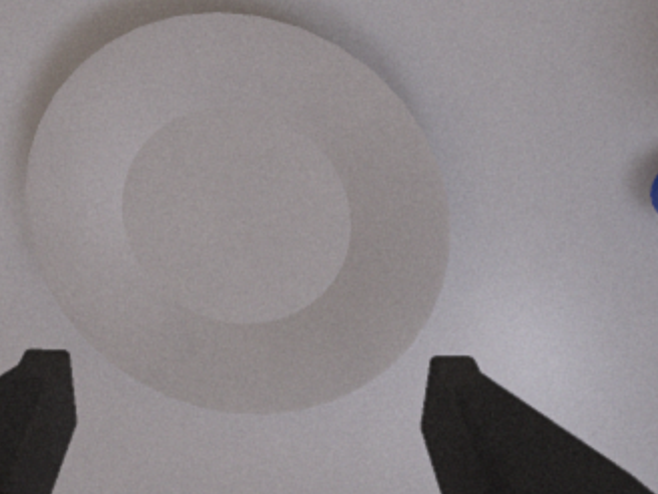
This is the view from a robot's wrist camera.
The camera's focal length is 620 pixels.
Let me know the depth of the plate seen at <237, 213>. In metres, please. -> 0.269 m
Please determine whether pixel <402, 169> is closer to the camera than pixel <247, 352>. -> yep
From where this photo was taken, how far away is pixel <147, 127>, in metres? -> 0.252 m
how far between pixel <149, 89> and the plate seen at <237, 213>
In metres, please. -> 0.066 m
Depth of pixel <468, 223> from the viewer, in metres? -> 0.267 m
Checking: how far is pixel <147, 127> from pixel <468, 223>, in metres? -> 0.142 m
depth of pixel <149, 89>
In metres, please. -> 0.239 m
How far away does pixel <101, 167> sit from the point where this was shot, in metres? -> 0.259 m
